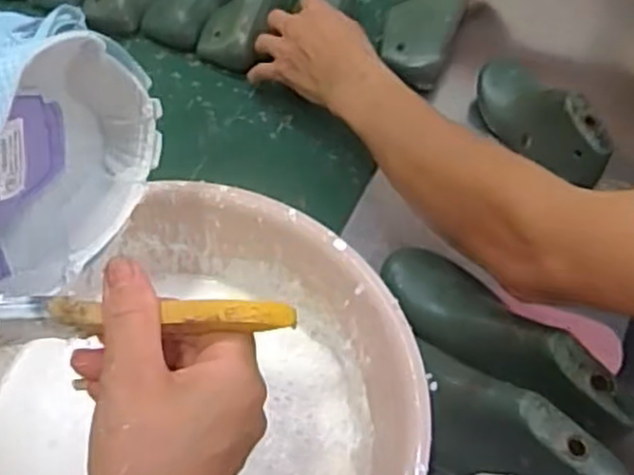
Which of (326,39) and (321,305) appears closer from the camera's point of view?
(321,305)

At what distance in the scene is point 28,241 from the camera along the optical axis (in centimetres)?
37.1

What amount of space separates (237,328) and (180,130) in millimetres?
474

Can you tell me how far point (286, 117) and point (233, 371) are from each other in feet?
1.654

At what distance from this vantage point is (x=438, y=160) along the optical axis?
21.76 inches

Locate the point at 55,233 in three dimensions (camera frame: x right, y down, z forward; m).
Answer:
(-0.138, -0.002, 0.381)

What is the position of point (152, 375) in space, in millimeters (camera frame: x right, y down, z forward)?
(-66, 55, 289)

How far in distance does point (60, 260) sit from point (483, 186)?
0.942 feet

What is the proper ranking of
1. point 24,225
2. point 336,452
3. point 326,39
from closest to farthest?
point 24,225, point 336,452, point 326,39

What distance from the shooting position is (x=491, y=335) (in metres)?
0.549

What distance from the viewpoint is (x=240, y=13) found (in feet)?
2.583

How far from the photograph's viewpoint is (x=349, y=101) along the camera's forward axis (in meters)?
0.644

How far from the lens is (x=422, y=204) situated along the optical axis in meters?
0.562

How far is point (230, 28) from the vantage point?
795mm

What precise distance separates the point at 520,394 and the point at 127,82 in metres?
0.312

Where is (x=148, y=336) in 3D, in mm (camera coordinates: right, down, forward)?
(-70, 41, 301)

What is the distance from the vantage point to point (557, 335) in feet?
1.712

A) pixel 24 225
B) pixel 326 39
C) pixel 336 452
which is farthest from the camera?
pixel 326 39

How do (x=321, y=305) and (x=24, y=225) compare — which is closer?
(x=24, y=225)

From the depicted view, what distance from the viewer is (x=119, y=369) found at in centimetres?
28.9

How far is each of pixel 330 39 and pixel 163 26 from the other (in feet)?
0.730

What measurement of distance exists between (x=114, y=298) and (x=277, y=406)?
9.06 inches
